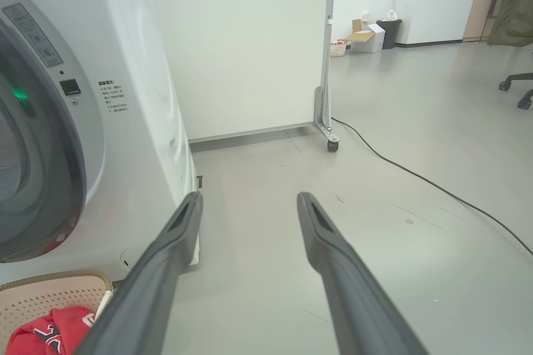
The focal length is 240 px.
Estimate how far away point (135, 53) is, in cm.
34.3
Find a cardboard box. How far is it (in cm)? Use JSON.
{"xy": [366, 40], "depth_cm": 254.3}
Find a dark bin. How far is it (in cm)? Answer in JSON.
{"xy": [390, 26], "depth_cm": 258.0}
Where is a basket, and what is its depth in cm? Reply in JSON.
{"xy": [21, 301], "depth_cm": 45.6}
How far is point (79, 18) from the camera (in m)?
0.28
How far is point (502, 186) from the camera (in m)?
0.72
